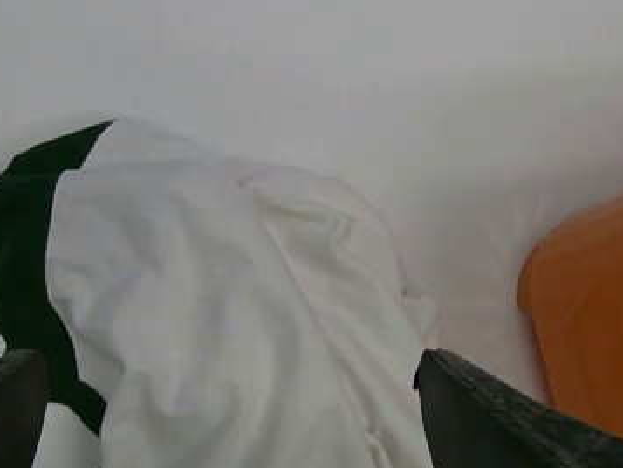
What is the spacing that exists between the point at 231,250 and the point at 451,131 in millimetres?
216

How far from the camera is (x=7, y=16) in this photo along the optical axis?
0.417m

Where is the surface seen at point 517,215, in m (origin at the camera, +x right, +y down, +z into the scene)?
(0.146, -0.012, 0.502)

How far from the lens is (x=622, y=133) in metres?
0.549

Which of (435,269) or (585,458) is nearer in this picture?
(585,458)

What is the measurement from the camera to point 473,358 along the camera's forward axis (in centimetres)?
46.6

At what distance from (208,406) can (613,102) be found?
400 millimetres

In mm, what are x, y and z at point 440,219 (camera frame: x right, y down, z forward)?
(88, -9, 481)

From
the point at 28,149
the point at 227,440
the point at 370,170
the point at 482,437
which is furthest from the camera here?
the point at 370,170

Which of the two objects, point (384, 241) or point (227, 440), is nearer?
point (227, 440)

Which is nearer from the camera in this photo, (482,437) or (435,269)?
(482,437)

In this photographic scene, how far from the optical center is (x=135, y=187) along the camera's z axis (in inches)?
14.11

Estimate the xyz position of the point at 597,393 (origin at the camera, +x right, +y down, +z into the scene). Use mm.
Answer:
(171, 96, 415)

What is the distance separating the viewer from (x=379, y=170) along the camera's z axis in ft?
1.553

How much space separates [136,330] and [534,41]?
1.243 feet

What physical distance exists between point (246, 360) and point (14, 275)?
0.452 ft

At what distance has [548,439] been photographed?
0.303 feet

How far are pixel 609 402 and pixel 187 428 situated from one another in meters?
0.246

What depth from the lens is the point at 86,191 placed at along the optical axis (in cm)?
35.6

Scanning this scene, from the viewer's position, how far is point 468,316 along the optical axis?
1.547 feet

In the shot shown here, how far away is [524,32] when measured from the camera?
541 mm

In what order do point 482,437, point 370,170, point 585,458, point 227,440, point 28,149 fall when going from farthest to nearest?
point 370,170 → point 28,149 → point 227,440 → point 482,437 → point 585,458

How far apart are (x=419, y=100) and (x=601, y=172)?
0.506 feet
